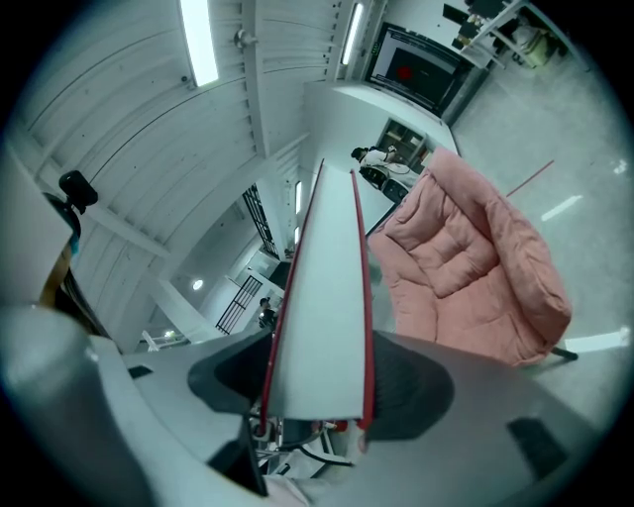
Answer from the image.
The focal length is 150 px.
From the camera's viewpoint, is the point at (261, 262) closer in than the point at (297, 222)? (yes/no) no
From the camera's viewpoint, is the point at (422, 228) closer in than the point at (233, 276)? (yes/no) yes
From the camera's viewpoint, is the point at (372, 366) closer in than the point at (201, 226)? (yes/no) yes
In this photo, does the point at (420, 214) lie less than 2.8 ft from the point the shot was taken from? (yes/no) yes
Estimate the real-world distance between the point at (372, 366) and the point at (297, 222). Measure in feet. 17.5 ft
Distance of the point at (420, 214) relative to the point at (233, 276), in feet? 23.3 ft
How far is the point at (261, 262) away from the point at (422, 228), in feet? 21.4 ft
